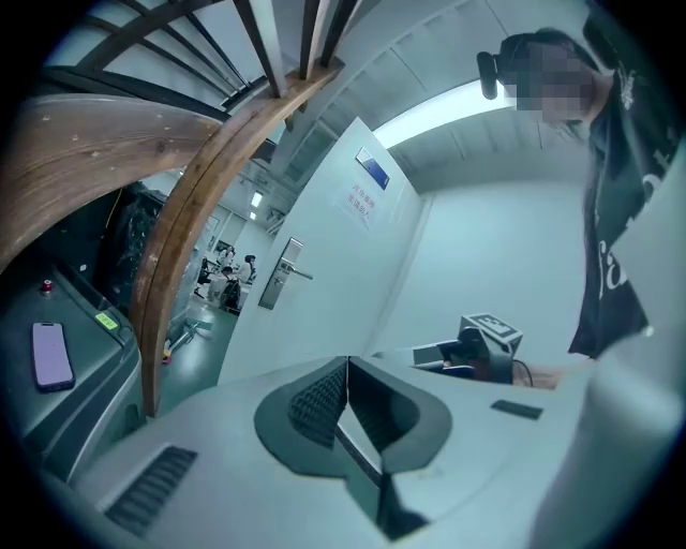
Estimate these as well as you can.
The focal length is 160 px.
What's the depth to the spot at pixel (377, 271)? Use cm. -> 110 cm
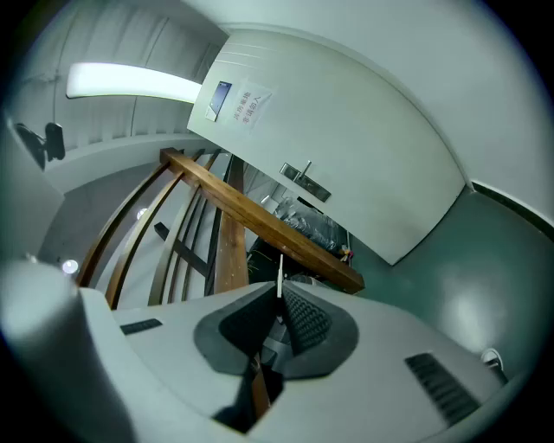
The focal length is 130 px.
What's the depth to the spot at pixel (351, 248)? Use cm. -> 158 cm
